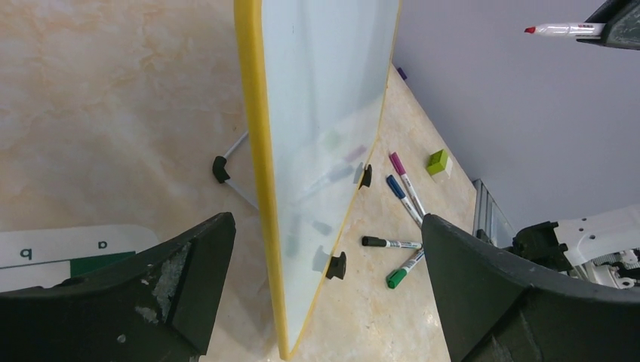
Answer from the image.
| end effector to the white marker at <585, 30> axial | 147 mm |
| the pen at <394, 157> left-right offset | right: 119 mm |
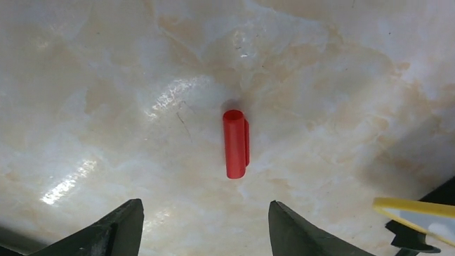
| end effector to the red-capped marker axial | 36 mm |
| the red-capped marker left-right offset | right: 17 mm |
